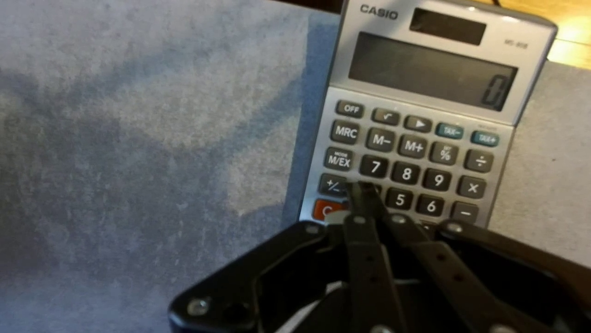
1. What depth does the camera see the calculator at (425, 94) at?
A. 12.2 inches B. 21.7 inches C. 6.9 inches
C
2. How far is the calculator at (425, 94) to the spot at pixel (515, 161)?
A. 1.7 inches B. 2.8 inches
B
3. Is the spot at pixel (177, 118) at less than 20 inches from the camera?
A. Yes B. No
A
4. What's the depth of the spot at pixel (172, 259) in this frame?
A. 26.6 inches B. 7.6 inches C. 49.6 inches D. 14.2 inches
B
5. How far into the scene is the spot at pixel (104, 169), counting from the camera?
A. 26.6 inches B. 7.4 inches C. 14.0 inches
B
